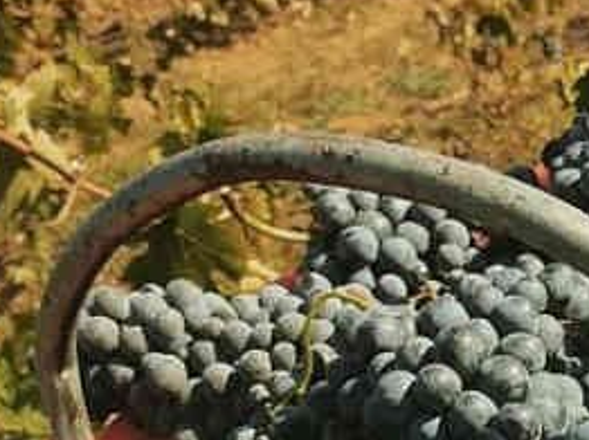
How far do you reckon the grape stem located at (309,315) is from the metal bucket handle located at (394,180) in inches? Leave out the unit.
4.9

